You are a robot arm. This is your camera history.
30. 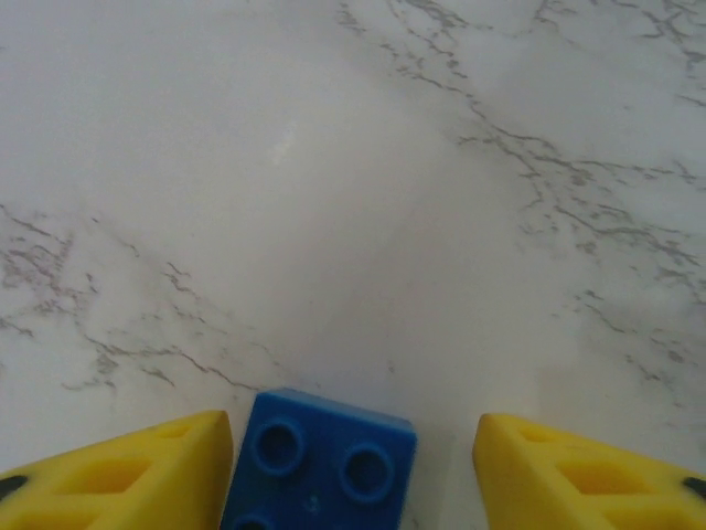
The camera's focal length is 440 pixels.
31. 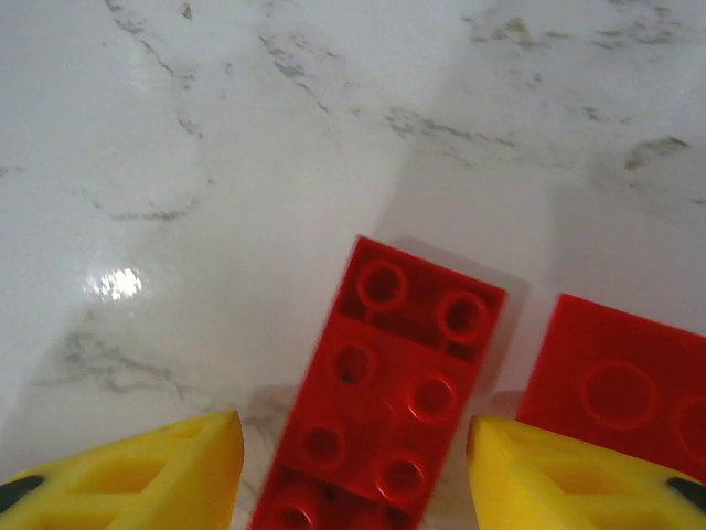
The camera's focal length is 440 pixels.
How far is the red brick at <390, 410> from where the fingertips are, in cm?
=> 1.5cm
